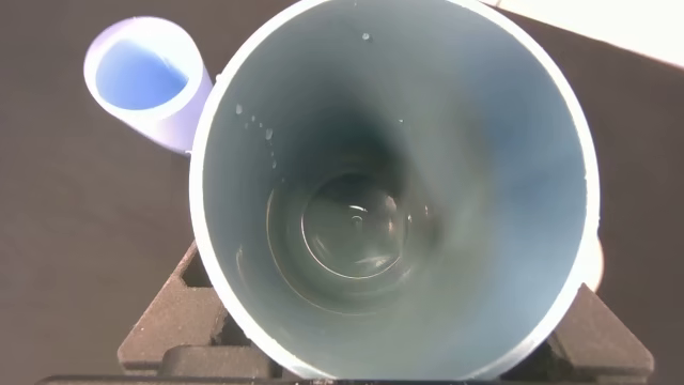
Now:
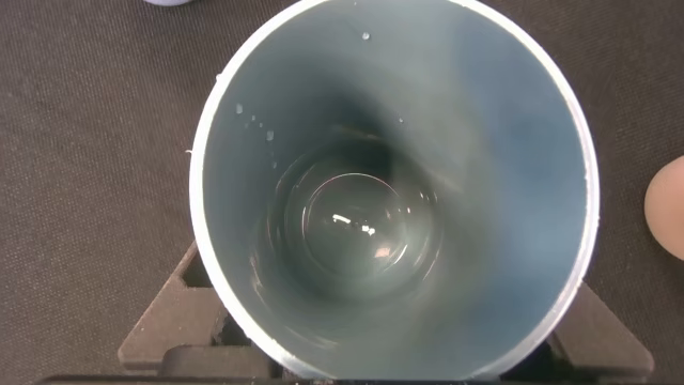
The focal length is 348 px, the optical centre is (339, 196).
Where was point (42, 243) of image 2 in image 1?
[120, 288]
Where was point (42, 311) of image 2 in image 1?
[119, 327]
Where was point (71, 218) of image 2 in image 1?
[137, 273]
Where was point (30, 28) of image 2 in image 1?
[118, 168]
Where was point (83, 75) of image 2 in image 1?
[147, 193]
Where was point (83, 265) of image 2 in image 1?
[144, 300]
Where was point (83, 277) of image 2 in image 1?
[143, 306]
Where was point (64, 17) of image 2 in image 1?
[137, 161]
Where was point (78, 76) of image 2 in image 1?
[144, 194]
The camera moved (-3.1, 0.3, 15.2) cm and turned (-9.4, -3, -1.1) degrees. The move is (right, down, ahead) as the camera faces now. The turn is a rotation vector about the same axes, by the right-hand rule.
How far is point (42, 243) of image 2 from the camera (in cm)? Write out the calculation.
Same point in image 1: (120, 288)
Lens distortion: small
Corrected for the turn = (120, 288) rotated by (9.4, 3, 1.1) degrees = (149, 223)
Parallax in x = 149 − 42 = 107 px
Pixels from centre = 149 − 339 = -190 px
Depth = (focal length × move right − pixels from centre × move ahead) / parallax = (348 × (-3.1) − (-190) × 15.2) / 107 = (-1078.8 − (-2888)) / 107 = 1809.2 / 107 = 16.9 cm
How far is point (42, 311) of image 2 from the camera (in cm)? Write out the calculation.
Same point in image 1: (119, 327)
Lens distortion: small
Corrected for the turn = (119, 327) rotated by (9.4, 3, 1.1) degrees = (151, 259)
Parallax in x = 151 − 42 = 109 px
Pixels from centre = 151 − 339 = -188 px
Depth = (focal length × move right − pixels from centre × move ahead) / parallax = (348 × (-3.1) − (-188) × 15.2) / 109 = (-1078.8 − (-2857.6)) / 109 = 1778.8 / 109 = 16.3 cm
